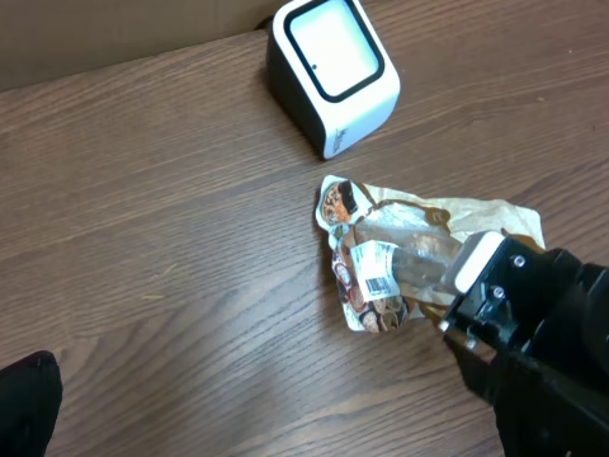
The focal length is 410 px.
Along the approach direction, how far must the gripper still advance to reach the snack bag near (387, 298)? (Unit: m) Format: JSON -> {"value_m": 0.205}
Say how far the tool tip is from the white barcode scanner. (Unit: m) Format: JSON -> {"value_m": 0.308}
Side offset from my fingertips to the snack bag? (Unit: m) Format: JSON Positive means left. -> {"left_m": -0.093}
